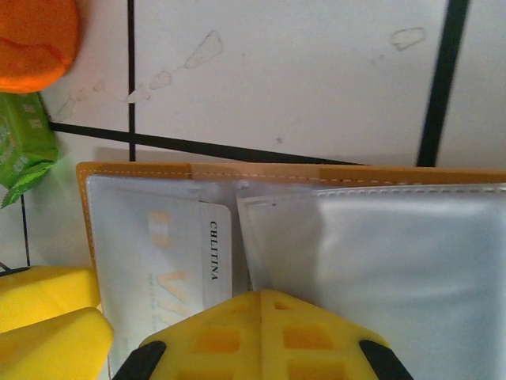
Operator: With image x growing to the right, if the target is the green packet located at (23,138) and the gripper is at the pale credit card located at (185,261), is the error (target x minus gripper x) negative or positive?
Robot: negative
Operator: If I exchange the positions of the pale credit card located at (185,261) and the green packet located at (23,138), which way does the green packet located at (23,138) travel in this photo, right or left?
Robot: right
